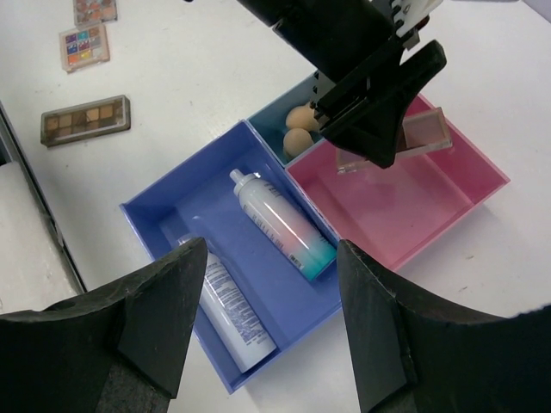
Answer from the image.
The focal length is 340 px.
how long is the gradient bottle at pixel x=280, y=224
6 inches
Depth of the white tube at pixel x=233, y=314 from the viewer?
14 inches
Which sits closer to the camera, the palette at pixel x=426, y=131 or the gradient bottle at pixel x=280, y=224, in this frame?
the palette
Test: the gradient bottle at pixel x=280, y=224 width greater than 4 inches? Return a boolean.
false
